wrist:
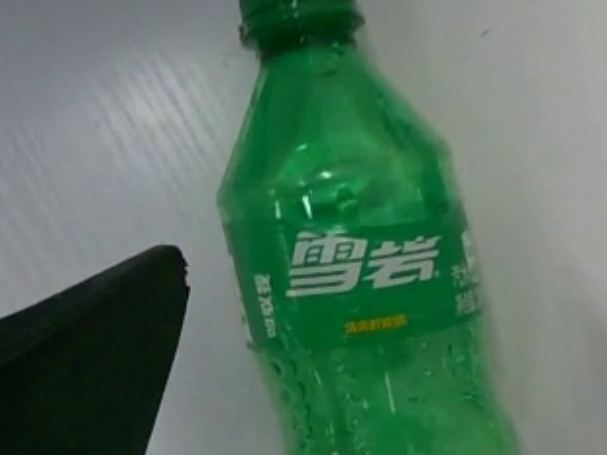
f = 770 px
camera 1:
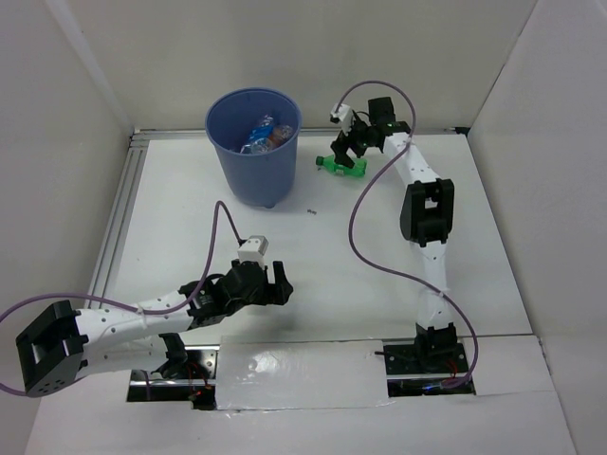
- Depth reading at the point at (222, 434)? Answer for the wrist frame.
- 23.7 centimeters.
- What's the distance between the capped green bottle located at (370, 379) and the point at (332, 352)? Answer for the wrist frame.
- 1.1 centimeters.
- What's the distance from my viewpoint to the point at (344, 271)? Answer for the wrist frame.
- 18.1 centimeters.
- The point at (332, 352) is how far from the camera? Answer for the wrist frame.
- 18.3 centimeters.
